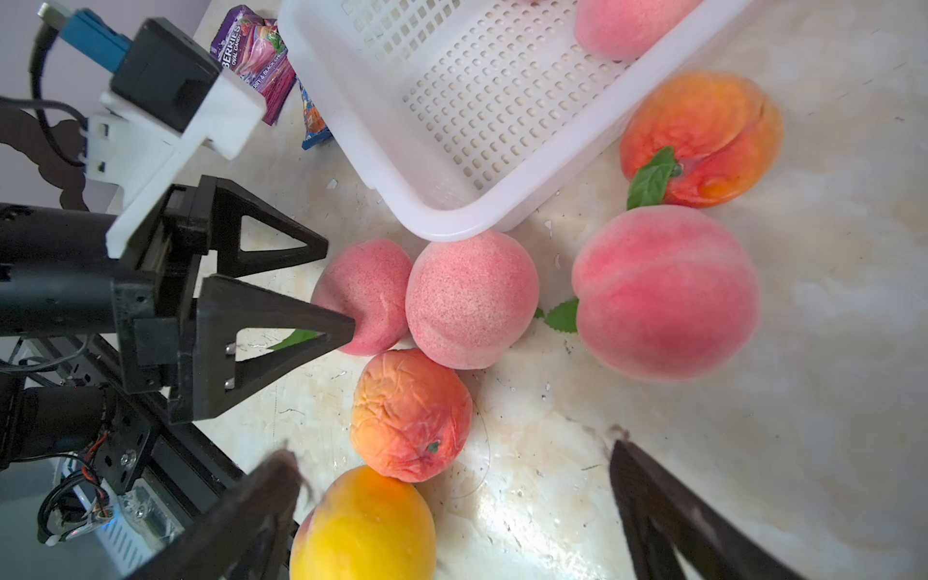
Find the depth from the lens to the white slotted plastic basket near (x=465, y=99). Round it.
About 29 centimeters
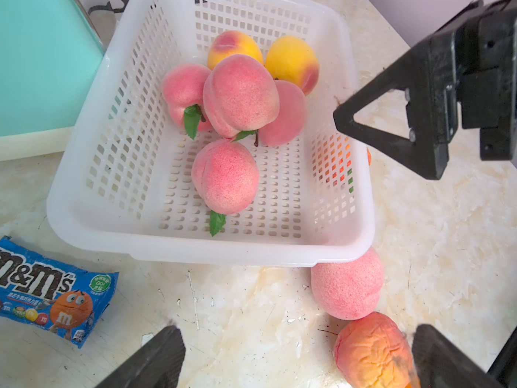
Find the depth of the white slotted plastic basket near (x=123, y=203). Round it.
About 24 centimeters
